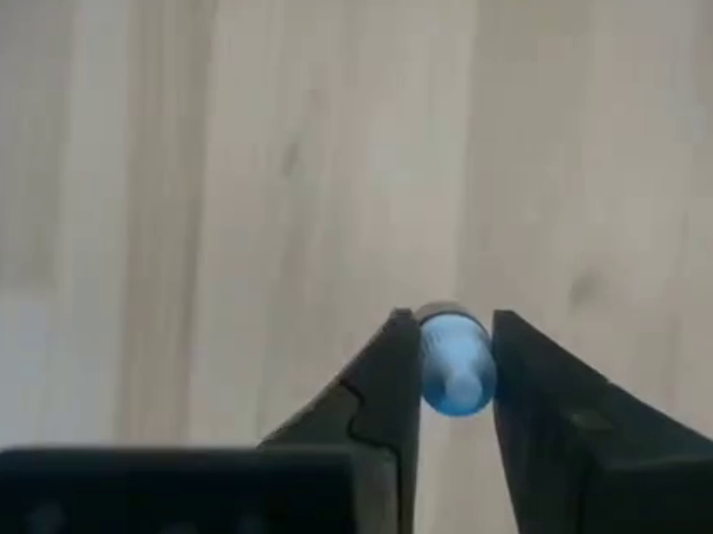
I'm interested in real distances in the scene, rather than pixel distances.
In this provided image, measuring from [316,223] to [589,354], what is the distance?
11.3 cm

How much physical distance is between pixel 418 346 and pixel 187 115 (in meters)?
0.129

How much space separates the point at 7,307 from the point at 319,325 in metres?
0.098

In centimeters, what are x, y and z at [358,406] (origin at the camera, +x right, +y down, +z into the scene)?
(0.0, 1.7, 6.9)

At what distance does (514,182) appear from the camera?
19.7 centimetres

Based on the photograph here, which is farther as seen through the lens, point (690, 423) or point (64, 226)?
point (690, 423)

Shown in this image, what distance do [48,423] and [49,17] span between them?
0.129 metres

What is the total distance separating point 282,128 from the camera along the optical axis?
0.187m

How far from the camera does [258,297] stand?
0.616 feet

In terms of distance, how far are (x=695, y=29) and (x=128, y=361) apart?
0.793 ft

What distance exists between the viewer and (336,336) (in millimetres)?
191

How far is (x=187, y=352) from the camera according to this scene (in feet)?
0.609

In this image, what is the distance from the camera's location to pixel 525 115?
197 millimetres

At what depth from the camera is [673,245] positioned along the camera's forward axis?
8.09 inches

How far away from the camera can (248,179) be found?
0.186 meters

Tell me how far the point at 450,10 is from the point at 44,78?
0.449ft

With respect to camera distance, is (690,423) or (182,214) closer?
(182,214)

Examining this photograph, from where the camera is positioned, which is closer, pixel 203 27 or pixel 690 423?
pixel 203 27

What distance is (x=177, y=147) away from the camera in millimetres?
184

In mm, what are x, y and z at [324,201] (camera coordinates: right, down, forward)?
(-11, -23, 189)

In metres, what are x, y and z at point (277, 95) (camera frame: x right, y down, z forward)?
(-0.026, -0.058, 0.187)
